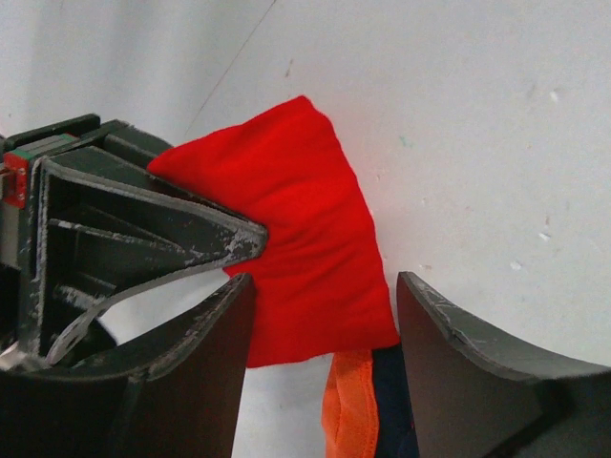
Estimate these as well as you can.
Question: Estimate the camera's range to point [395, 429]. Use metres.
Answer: 0.172m

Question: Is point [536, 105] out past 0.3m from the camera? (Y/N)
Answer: N

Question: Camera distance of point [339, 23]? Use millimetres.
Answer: 164mm

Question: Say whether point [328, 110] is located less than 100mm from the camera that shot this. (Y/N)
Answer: N

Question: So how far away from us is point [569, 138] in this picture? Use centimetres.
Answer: 11.4cm

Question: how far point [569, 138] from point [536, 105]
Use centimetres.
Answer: 1.4cm

